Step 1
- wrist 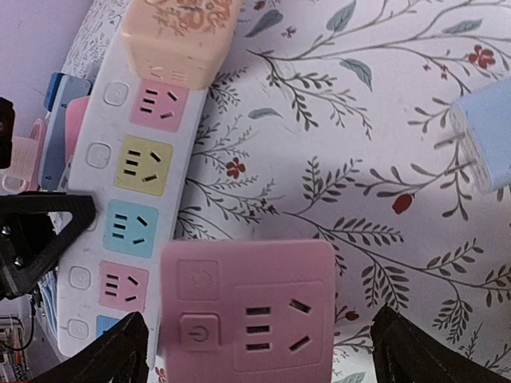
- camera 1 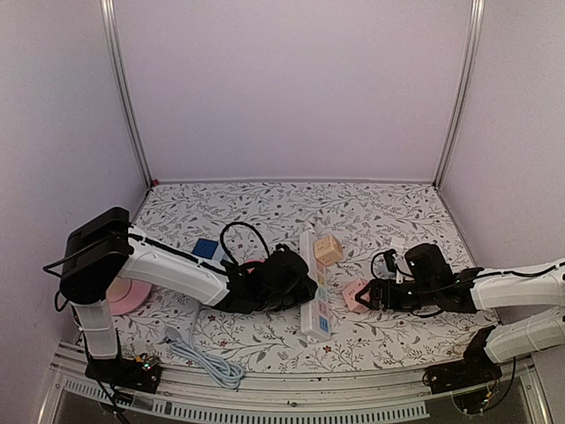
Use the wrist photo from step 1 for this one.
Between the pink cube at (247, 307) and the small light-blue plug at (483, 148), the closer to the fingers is the pink cube.
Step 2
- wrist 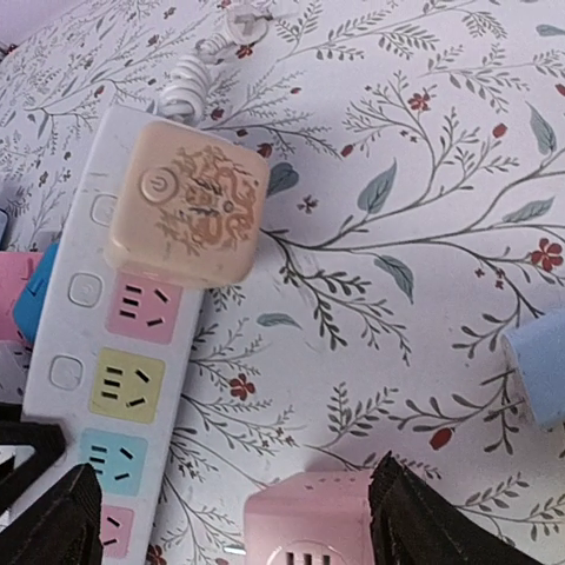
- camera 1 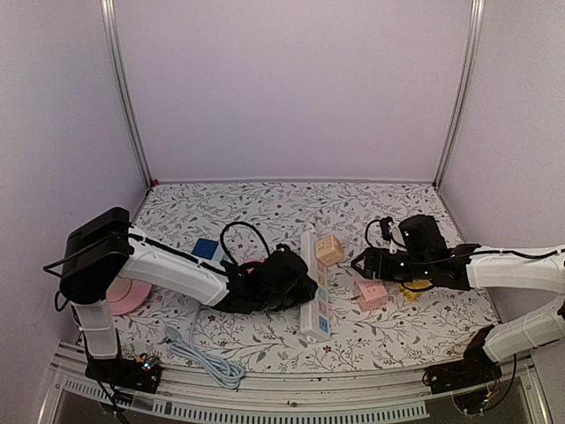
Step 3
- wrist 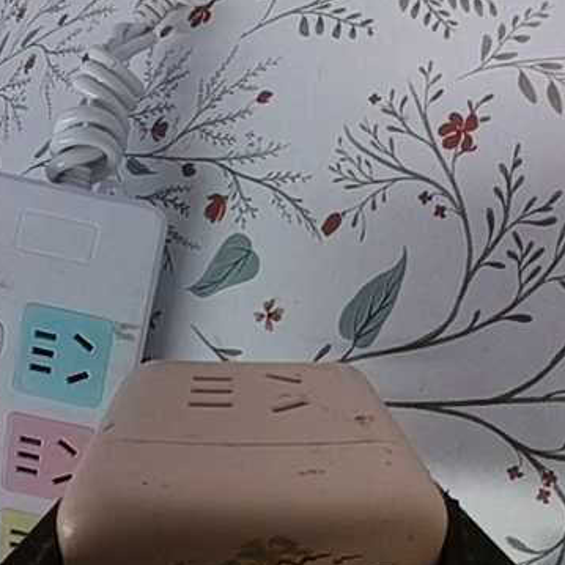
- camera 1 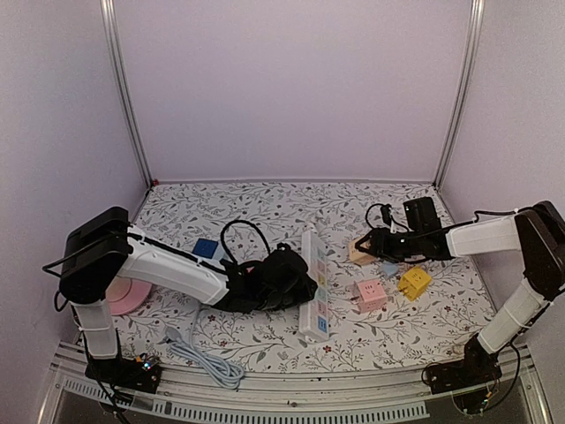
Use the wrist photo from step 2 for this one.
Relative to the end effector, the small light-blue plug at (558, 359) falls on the right.
